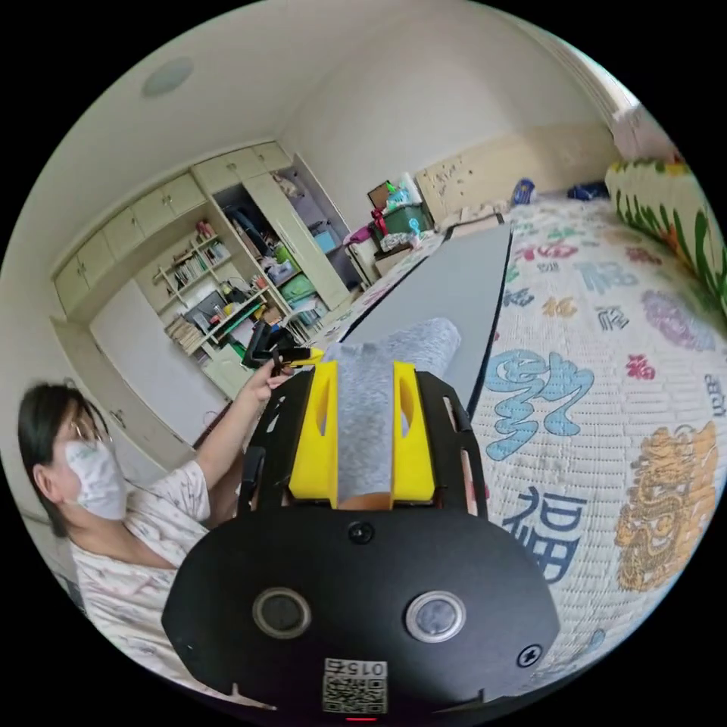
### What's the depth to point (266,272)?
11.6 ft

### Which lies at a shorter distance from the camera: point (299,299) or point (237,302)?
point (237,302)

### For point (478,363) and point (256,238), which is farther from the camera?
point (256,238)

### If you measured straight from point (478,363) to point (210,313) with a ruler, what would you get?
14.1 ft

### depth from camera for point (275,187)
10.2 ft

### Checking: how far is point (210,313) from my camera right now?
10.7 ft

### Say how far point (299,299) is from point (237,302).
3.9 ft

